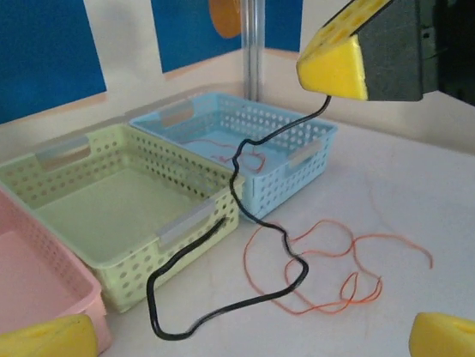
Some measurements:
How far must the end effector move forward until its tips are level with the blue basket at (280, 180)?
Around 36.9 cm.

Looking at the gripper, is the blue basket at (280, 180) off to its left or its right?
Right.

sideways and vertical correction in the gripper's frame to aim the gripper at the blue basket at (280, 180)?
4.2 cm right, then 10.0 cm down.

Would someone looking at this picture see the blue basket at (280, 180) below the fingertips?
No.

